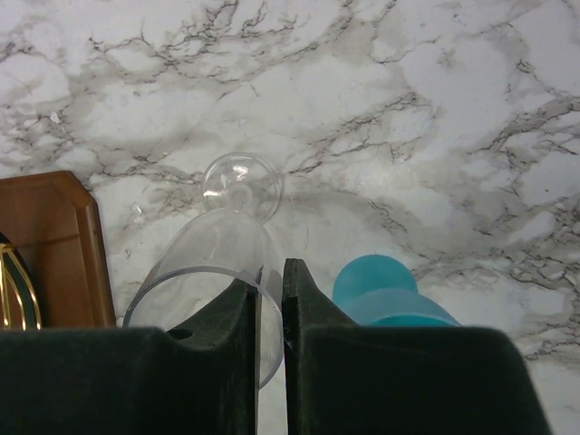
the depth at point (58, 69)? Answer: 34.4 cm
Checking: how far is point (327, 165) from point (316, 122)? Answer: 3.9 cm
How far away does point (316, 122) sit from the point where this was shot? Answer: 31.3 cm
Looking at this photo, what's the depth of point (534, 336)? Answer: 30.1 cm
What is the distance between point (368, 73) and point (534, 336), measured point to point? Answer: 26.6 cm
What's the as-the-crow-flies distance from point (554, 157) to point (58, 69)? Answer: 45.6 cm
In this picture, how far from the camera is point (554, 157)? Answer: 28.8 cm
